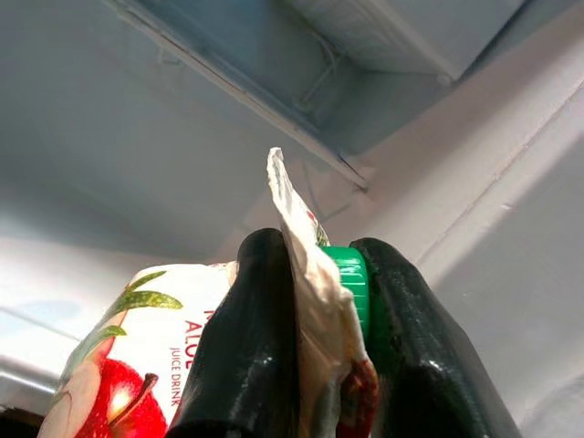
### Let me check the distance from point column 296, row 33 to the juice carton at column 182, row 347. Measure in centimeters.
42.7 cm.

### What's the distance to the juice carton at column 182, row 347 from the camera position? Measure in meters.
0.105 m.

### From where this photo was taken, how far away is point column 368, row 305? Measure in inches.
2.9 in.

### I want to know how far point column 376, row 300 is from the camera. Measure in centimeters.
7.0 cm.

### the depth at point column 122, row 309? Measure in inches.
4.3 in.

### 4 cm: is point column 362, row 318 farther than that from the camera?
Yes.

